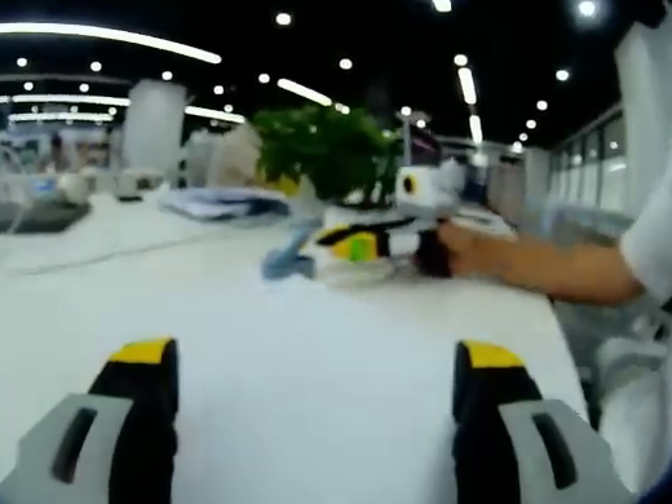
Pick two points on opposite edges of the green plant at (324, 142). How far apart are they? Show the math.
Physical size: about 19.4 cm
Edges: (321, 199), (327, 107)
Size in pixels = sqrt((327 - 321)^2 + (199 - 107)^2) = 92 px
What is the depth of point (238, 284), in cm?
26.8
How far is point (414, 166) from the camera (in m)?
0.60
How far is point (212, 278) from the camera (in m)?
0.27
